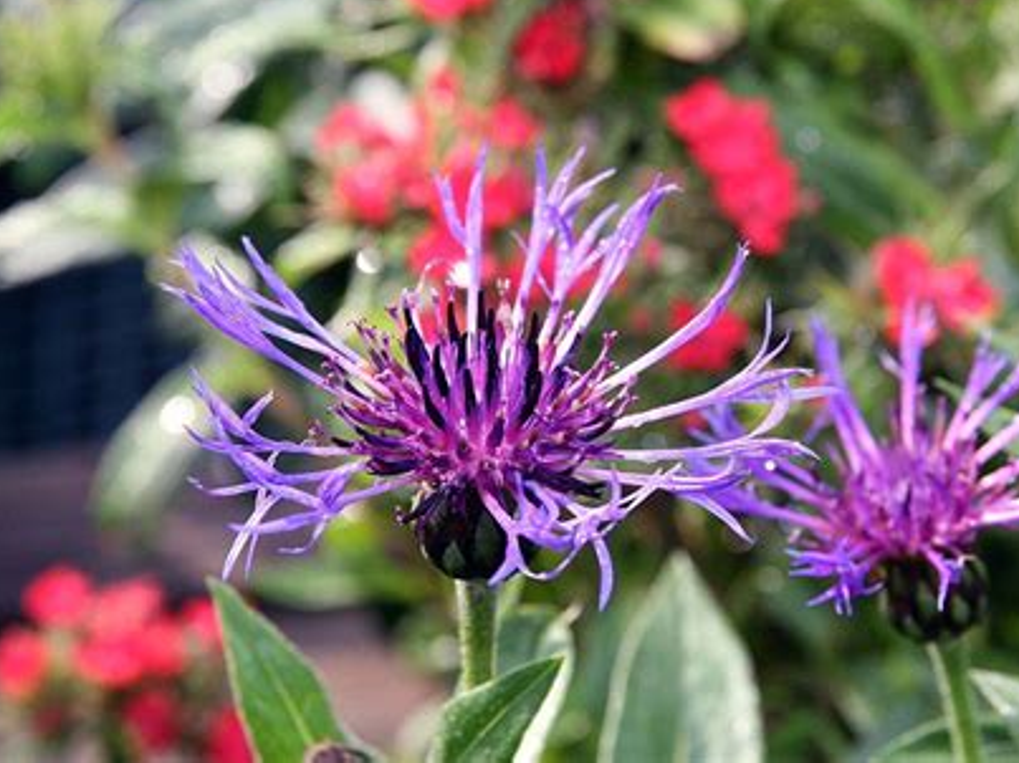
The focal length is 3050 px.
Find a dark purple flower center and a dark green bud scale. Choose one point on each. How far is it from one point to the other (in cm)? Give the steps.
Dark purple flower center: at (479, 428), depth ≈ 30.9 cm
Dark green bud scale: at (924, 600), depth ≈ 33.1 cm
Difference in the image plane ≈ 5.1 cm
Depth difference = 33.1 − 30.9 = 2.2 cm
Total distance = √(difference in the image plane² + depth difference²) = √(5.1² + 2.2²) = 5.6 cm
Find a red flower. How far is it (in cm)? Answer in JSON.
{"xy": [739, 160], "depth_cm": 49.8}
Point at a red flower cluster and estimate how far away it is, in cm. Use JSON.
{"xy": [421, 155], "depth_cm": 50.1}
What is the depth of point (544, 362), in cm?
31.8
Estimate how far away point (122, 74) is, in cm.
57.5
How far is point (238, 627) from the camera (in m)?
0.339
